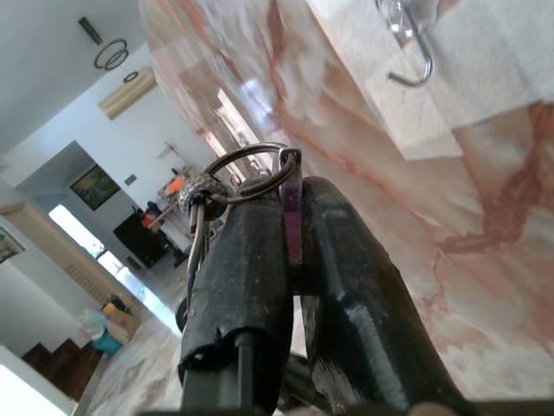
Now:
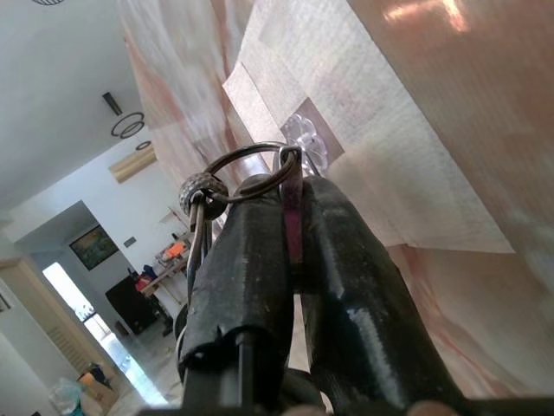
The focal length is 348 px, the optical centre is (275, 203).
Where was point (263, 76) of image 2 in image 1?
out of view
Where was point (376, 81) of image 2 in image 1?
out of view
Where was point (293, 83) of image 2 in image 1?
out of view
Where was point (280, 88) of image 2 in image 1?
out of view
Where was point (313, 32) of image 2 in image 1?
out of view
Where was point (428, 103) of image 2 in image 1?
out of view
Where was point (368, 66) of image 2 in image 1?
out of view
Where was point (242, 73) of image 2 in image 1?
out of view
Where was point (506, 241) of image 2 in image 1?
out of view
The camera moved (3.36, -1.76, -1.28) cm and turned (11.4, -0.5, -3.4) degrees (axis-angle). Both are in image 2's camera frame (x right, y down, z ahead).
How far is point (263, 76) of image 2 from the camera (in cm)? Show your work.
Same point in image 1: out of view, so can't triangulate
Estimated depth: about 12.1 cm
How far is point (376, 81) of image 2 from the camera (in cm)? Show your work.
Same point in image 1: out of view, so can't triangulate
Estimated depth: about 7.7 cm
